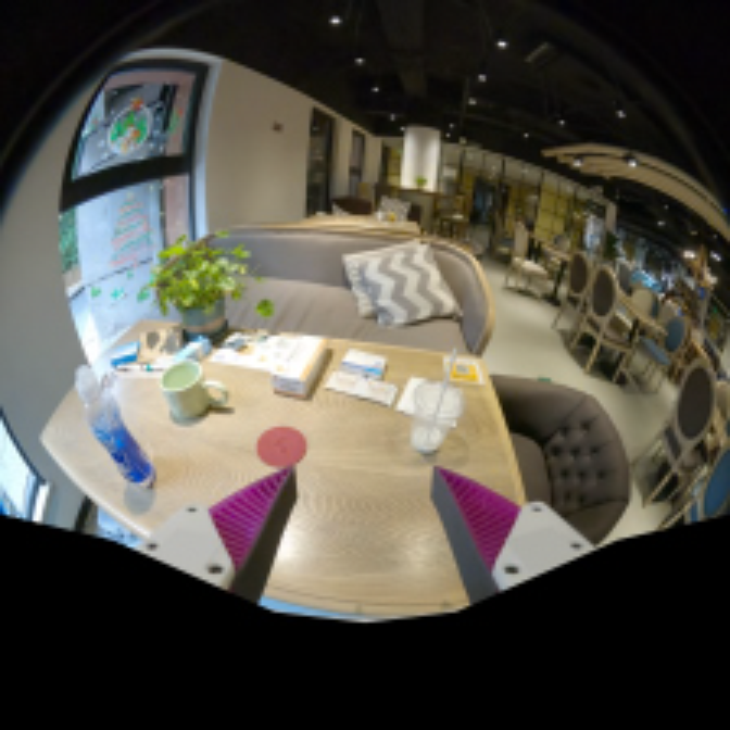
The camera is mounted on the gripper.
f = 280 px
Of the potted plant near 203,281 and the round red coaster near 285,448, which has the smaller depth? round red coaster
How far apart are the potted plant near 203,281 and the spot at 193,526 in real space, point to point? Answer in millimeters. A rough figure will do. 682
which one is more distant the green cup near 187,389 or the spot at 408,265 spot at 408,265
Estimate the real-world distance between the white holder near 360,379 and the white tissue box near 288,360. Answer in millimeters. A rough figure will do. 165
